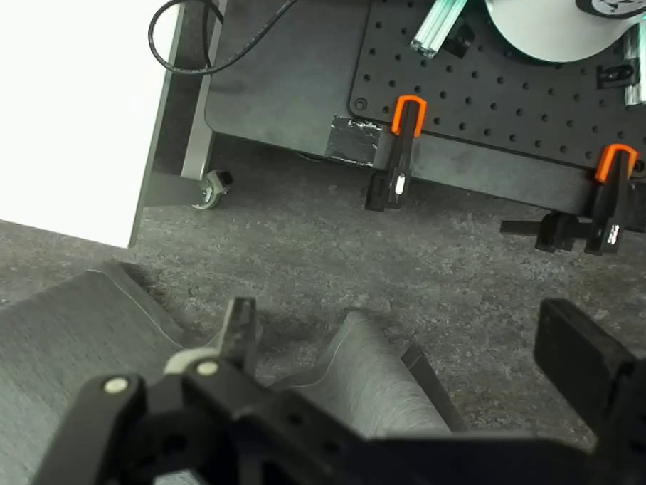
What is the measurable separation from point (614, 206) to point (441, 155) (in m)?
0.165

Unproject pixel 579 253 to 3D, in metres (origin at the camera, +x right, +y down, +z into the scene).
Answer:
(0.634, 0.029, 1.334)

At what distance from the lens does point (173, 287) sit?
1.303 metres

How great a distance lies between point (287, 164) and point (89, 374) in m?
0.691

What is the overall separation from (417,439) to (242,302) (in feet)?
0.221

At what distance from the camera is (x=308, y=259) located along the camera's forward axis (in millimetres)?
1309

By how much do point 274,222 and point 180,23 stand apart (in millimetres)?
825

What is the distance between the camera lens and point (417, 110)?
0.497 m

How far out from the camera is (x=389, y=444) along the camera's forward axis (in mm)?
93

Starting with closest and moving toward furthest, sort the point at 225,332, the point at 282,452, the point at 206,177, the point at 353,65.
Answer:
the point at 282,452, the point at 225,332, the point at 353,65, the point at 206,177

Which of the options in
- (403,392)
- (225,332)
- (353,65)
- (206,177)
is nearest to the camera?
(225,332)

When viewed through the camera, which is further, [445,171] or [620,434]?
[445,171]

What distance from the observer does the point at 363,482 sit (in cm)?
7.4

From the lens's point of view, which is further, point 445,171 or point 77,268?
point 77,268

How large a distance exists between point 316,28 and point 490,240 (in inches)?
36.63

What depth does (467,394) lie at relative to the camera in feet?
4.431

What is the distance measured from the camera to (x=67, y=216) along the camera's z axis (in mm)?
499

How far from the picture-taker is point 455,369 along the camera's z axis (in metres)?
1.344

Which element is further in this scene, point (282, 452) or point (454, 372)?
point (454, 372)

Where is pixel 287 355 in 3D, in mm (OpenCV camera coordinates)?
(-91, 289, 1326)

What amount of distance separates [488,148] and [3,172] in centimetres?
48.0

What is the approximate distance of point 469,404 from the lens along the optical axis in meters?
1.353

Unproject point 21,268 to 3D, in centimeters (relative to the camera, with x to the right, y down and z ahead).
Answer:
(-77.1, 6.7, 129.3)
